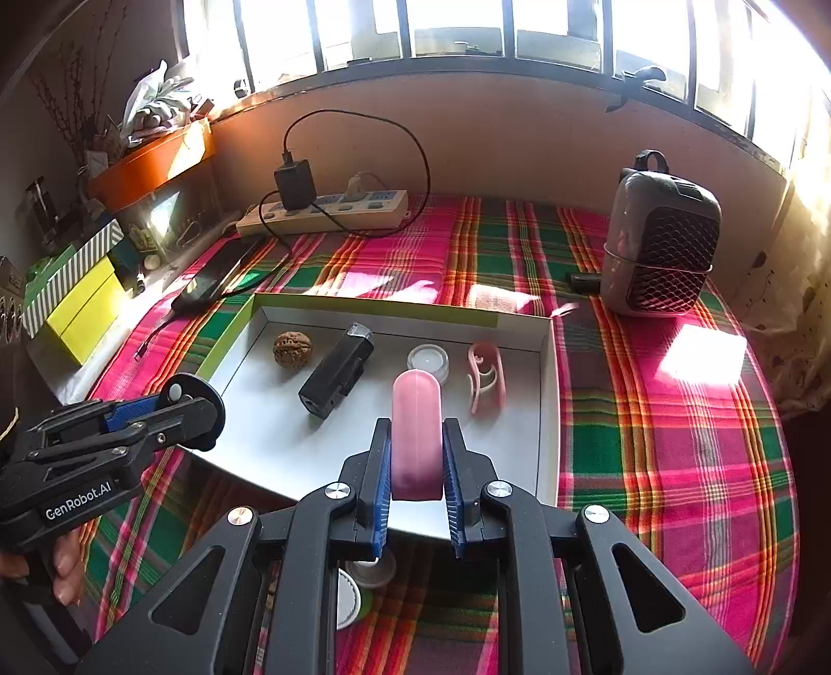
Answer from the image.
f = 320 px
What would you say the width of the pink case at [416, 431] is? approximately 0.7 inches
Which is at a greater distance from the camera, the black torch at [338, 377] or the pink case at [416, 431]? the black torch
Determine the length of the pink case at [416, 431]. approximately 1.9 inches
